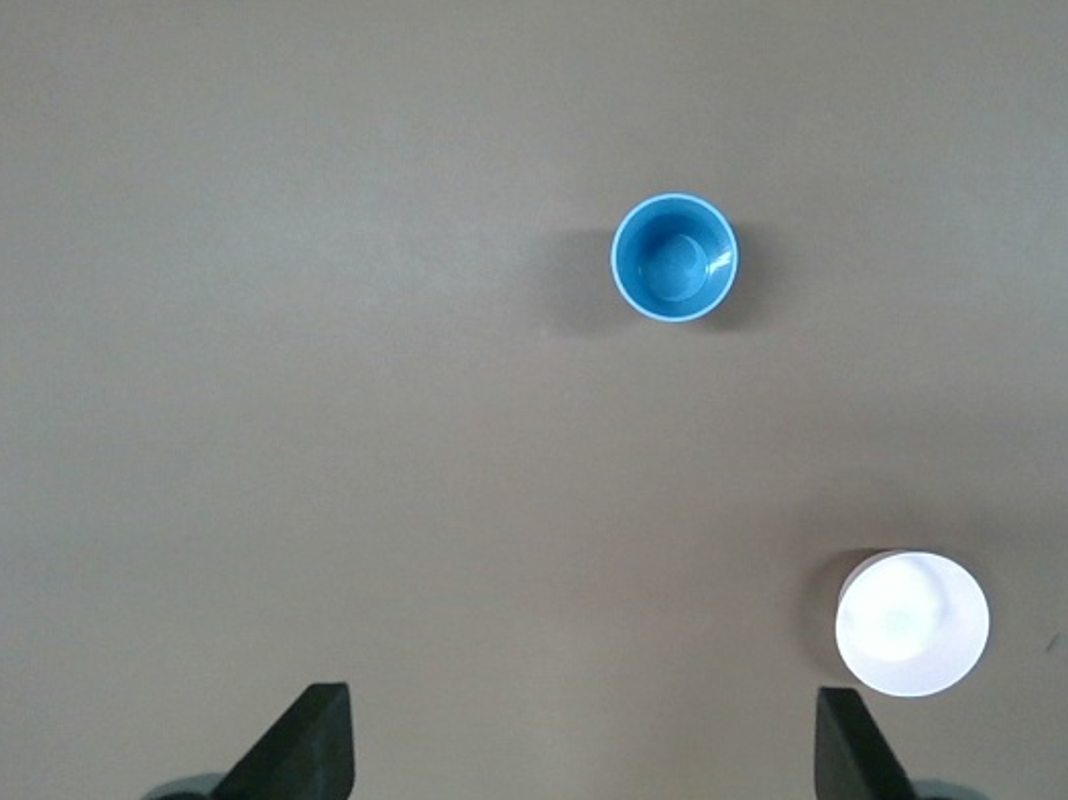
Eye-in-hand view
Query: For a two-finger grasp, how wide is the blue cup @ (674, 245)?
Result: About 8.9 centimetres across.
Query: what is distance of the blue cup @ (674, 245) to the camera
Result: About 61.1 centimetres from the camera.
